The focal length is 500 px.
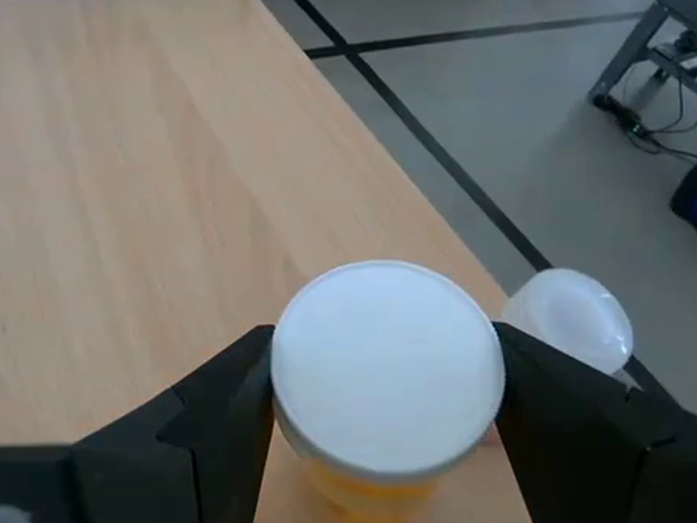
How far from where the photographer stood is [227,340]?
0.565 feet

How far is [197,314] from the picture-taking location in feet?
0.575

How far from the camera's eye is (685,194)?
2.003 m

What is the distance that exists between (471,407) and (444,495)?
8.7cm

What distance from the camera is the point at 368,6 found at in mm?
2456

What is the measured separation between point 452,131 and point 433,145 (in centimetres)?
14.3

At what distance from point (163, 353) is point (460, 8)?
2.936 m

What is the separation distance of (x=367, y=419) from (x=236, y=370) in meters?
0.025

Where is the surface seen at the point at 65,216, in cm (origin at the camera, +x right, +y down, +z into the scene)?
(-10.6, -1.7, 18.4)

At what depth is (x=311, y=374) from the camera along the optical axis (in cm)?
9.2

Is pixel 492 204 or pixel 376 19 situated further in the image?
pixel 376 19

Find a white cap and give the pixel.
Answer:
(385, 370)

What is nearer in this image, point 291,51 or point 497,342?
point 497,342

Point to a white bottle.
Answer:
[568, 325]

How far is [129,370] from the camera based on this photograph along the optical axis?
0.158m

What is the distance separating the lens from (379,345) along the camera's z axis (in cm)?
9.4

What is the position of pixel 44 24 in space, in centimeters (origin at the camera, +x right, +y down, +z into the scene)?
(-15.4, -12.0, 24.6)

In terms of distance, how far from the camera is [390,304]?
0.325 feet
